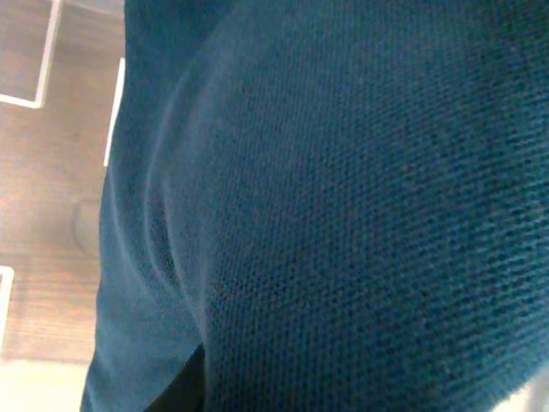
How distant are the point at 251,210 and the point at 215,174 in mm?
13

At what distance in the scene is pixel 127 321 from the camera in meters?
0.127

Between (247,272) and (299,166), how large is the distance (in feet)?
0.070

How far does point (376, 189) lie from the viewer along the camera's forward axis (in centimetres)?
6.3

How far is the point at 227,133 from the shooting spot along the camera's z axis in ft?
0.257

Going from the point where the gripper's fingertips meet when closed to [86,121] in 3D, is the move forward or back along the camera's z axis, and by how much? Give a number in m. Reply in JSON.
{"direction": "forward", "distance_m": 0.146}

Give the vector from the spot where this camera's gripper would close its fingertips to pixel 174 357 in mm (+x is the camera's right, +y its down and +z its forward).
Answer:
(-31, 11, 15)

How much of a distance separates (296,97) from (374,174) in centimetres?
2.2

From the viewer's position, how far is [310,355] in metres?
0.061

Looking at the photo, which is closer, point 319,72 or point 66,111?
point 319,72

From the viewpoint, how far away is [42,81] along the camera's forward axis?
234 mm

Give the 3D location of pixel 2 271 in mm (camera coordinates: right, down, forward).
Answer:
(-172, 42, 236)

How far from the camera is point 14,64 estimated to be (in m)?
0.230

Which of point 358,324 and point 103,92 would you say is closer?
point 358,324

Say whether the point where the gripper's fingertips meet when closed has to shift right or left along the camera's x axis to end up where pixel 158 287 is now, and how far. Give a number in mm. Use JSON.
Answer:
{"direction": "left", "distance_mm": 34}

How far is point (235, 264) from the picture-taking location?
0.069 m

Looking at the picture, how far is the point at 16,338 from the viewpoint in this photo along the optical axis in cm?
23.9

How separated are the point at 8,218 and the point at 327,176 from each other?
24.5cm

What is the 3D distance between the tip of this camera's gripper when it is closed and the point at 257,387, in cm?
3.4

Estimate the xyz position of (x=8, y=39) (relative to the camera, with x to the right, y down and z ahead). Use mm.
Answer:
(-163, -102, 228)

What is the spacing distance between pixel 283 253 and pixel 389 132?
28 mm

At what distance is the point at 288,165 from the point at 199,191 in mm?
22

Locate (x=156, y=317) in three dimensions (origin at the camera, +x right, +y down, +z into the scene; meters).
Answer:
(-0.036, 0.034, 0.113)

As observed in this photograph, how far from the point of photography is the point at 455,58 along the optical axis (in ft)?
0.208
